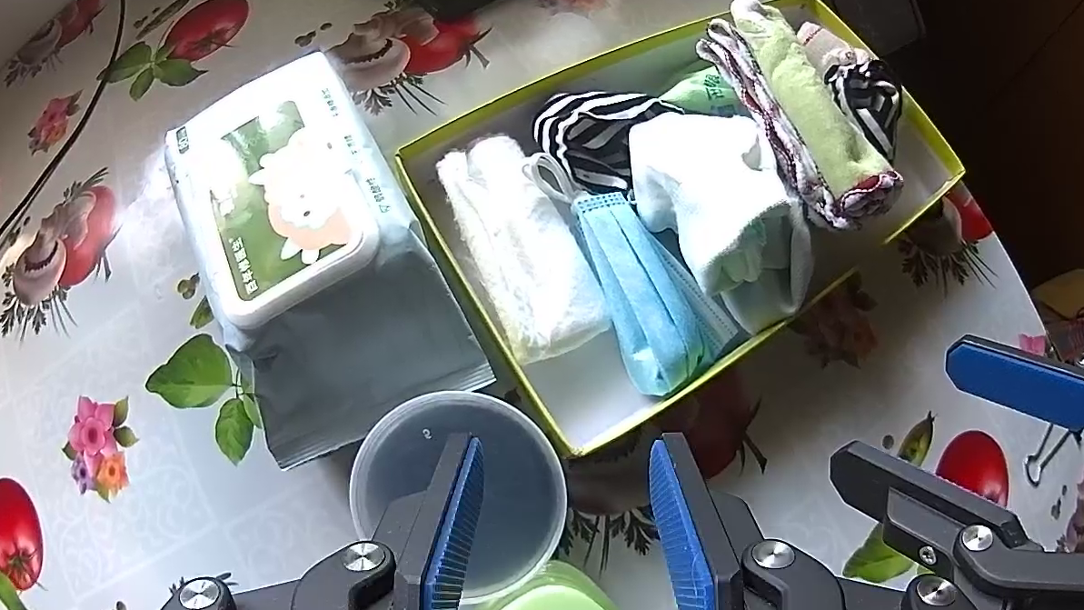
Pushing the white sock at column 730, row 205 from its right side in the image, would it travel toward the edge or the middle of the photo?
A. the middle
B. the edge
A.
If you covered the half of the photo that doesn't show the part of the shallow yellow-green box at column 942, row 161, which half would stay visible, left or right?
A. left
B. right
B.
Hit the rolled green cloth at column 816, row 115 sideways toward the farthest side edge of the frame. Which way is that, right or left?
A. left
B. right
A.
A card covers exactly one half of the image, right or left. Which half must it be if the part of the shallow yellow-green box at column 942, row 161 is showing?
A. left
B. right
A.
